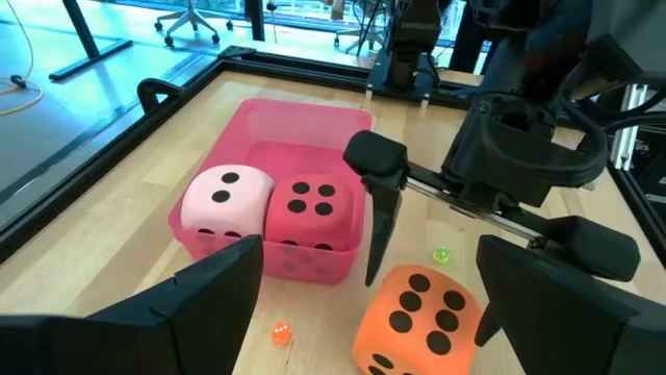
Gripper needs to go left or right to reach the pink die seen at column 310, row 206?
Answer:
Left for the pink die seen at column 310, row 206.
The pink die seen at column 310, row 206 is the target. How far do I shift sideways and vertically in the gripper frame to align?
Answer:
The gripper should go 3.5 centimetres to the left and 6.6 centimetres down.
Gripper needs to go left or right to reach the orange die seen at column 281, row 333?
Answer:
Left for the orange die seen at column 281, row 333.
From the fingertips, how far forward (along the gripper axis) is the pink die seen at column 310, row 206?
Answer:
Roughly 19.6 centimetres.
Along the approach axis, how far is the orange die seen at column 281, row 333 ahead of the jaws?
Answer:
I'd say 14.4 centimetres.
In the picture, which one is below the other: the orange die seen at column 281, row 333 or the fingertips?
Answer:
In the picture, the orange die seen at column 281, row 333 is below the fingertips.
